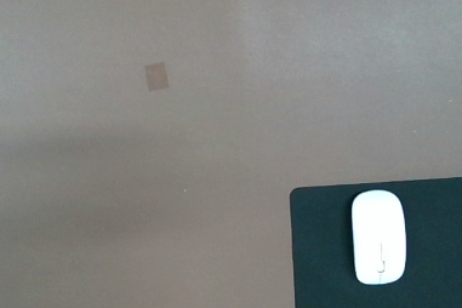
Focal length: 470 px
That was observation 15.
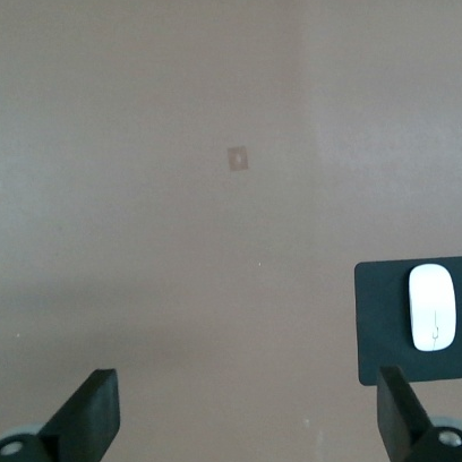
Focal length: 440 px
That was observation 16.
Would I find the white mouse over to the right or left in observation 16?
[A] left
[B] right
B
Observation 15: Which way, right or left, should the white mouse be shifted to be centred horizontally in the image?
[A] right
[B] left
B
